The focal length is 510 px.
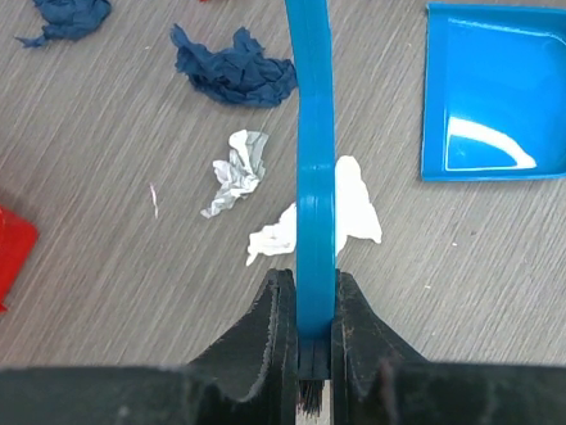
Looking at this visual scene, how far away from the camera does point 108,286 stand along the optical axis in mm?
368

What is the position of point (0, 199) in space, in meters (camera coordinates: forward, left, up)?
(0.384, 0.206, 0.009)

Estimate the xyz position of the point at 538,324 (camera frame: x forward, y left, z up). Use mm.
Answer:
(328, -174, -76)

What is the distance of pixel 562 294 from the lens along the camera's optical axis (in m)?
0.327

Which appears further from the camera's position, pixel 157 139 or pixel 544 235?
pixel 157 139

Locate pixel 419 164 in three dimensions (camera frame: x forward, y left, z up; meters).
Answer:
(0.347, -0.095, 0.033)

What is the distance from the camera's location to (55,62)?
1.270 feet

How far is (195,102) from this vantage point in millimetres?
371

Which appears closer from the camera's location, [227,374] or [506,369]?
[506,369]

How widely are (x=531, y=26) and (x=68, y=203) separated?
1.158 ft

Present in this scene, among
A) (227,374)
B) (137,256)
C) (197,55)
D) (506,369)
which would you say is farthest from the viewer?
(137,256)

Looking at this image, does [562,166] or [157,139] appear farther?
[157,139]

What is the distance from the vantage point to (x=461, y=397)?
3.3cm

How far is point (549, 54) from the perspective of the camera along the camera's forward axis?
1.110 ft

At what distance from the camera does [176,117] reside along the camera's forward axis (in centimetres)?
37.2

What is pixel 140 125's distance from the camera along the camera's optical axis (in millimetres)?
375

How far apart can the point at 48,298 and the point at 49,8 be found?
8.05 inches

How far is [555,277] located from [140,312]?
289 mm

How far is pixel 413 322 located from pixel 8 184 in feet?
1.015

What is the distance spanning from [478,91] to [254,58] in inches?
6.15

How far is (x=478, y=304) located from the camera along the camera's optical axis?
33.4cm

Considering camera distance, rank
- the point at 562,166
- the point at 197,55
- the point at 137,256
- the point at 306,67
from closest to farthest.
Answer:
the point at 306,67
the point at 197,55
the point at 562,166
the point at 137,256

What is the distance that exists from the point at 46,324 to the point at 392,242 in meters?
0.253
